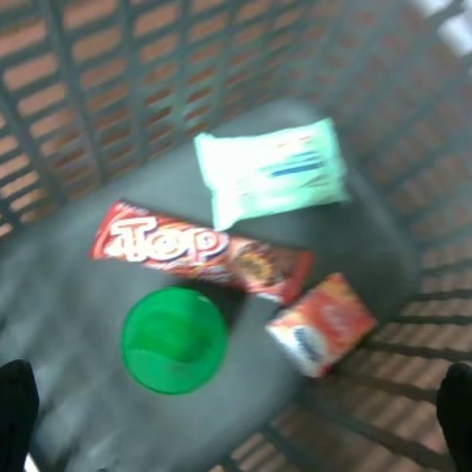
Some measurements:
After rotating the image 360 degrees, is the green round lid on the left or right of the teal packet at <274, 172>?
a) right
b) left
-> b)
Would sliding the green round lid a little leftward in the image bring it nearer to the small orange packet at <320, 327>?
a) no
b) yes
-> a)
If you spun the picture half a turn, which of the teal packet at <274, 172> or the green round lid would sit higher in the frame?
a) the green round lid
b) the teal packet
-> a)
